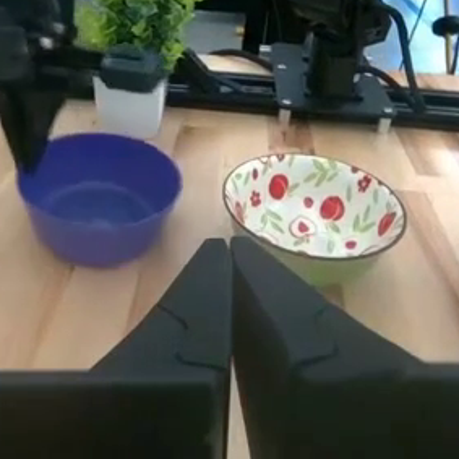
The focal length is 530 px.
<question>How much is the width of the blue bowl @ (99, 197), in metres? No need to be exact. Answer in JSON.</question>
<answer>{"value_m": 0.12}</answer>
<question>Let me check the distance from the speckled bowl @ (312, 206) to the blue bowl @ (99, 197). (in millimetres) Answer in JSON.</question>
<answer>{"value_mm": 170}</answer>
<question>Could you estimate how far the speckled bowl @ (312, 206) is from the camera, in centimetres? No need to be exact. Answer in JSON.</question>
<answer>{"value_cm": 40}</answer>
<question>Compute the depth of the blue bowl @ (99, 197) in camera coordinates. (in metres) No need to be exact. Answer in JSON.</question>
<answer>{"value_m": 0.44}</answer>
